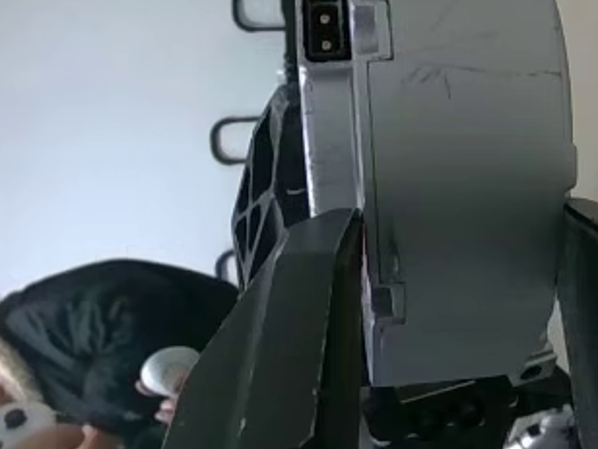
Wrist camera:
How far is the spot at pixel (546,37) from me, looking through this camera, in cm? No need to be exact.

Roughly 9 centimetres.

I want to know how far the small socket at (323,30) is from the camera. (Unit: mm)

Roughly 107 millimetres.

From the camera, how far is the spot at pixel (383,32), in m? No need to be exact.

Roughly 0.09 metres.

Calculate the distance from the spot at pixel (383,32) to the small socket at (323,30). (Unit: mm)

Roughly 18 millimetres.

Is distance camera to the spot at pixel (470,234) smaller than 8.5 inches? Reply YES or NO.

YES.

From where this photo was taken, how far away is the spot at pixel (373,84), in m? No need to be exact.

Roughly 0.09 metres.

